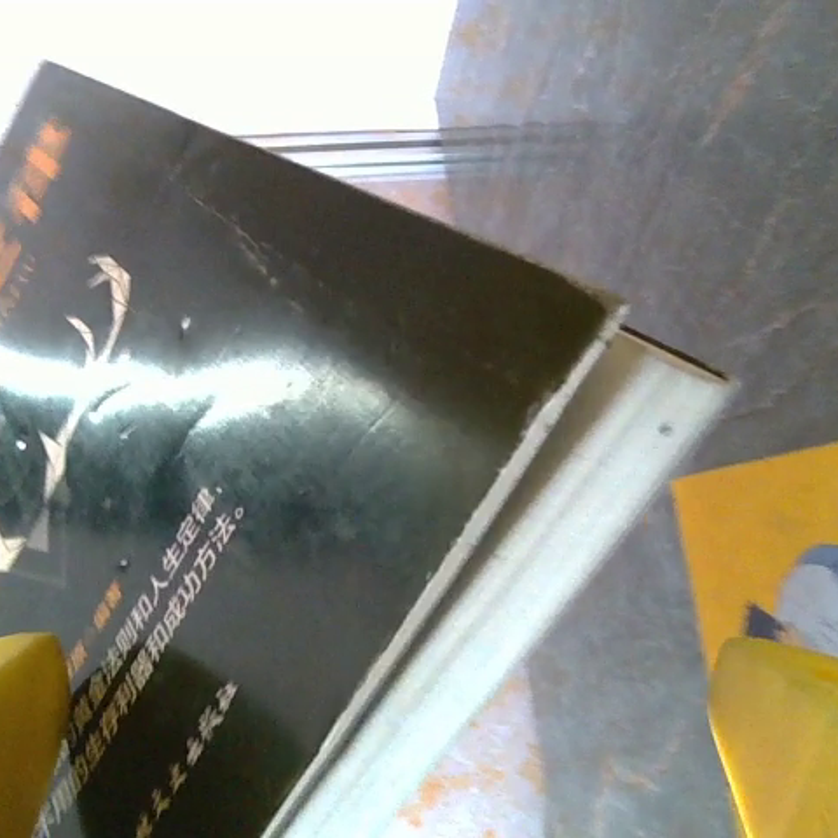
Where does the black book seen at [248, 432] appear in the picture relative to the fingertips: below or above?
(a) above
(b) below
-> a
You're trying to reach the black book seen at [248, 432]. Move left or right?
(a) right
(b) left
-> b
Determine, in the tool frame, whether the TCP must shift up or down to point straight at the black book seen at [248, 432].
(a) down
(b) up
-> b
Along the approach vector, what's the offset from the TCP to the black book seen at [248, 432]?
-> 0.7 centimetres.
